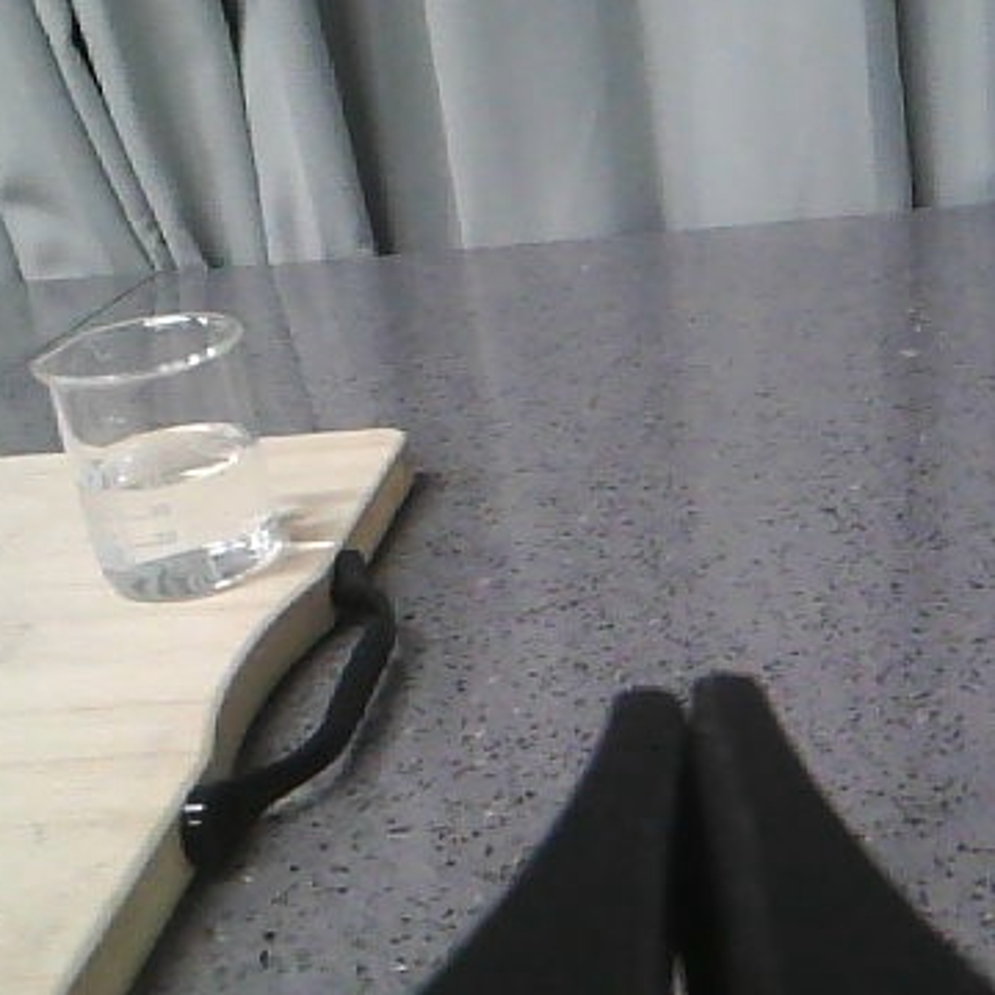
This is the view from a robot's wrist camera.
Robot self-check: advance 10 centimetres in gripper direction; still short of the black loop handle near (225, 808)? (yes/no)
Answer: Yes
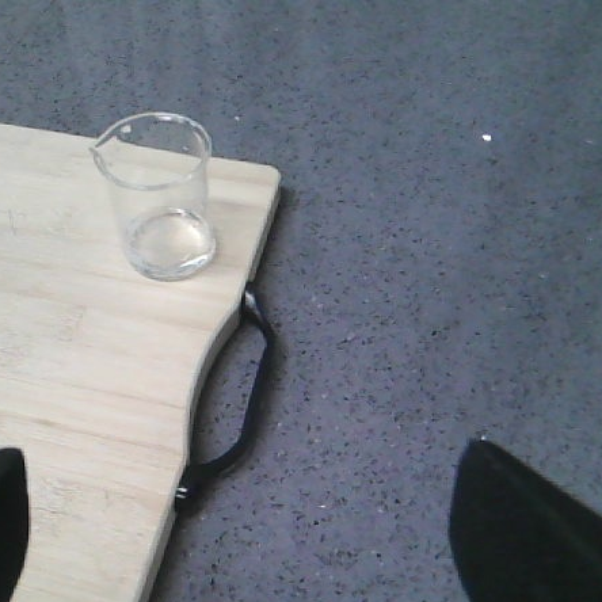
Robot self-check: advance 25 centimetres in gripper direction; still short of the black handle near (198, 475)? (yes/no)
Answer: No
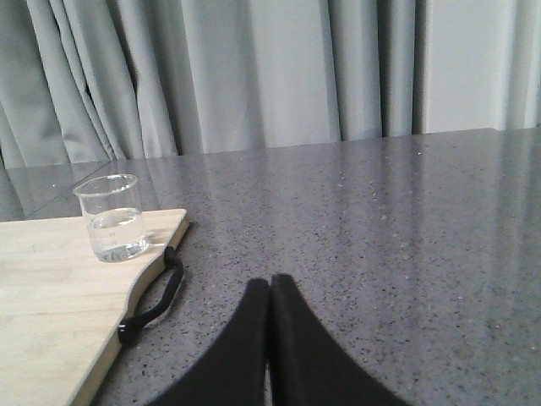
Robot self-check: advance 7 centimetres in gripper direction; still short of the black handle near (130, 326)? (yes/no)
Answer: Yes
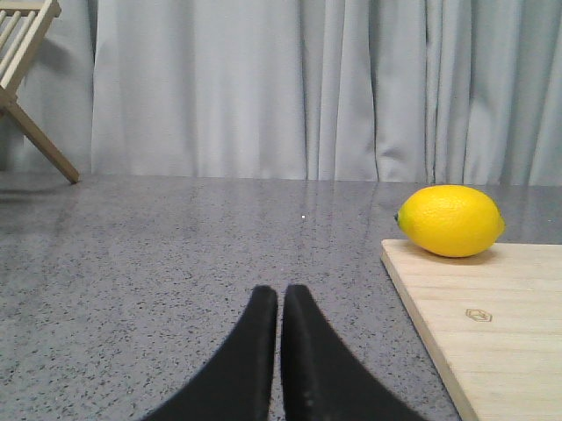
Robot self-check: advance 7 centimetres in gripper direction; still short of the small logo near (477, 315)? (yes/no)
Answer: Yes
